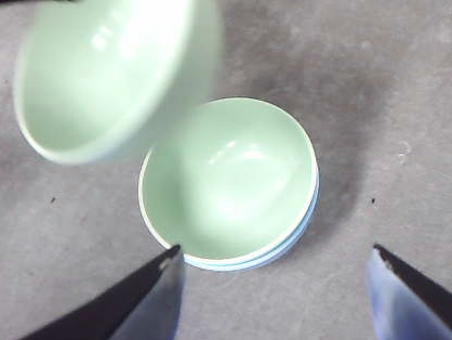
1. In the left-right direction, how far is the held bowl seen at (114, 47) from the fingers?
112 millimeters to the left
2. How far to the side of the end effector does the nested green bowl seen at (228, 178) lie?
42 millimeters to the left
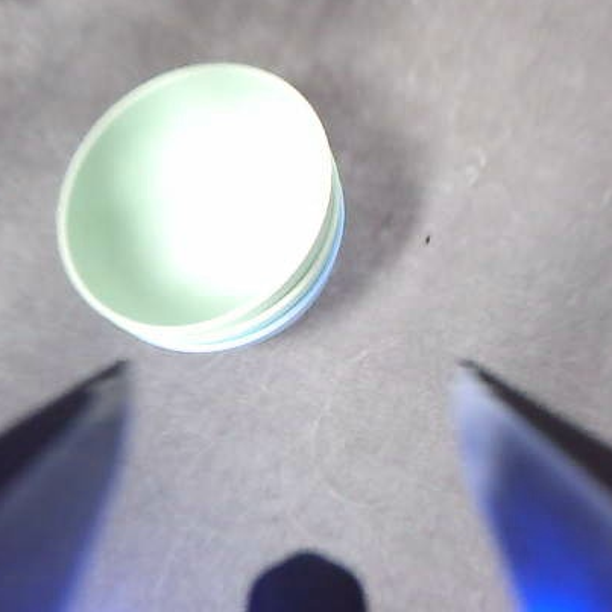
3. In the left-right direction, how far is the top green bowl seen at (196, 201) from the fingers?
55 millimeters to the left
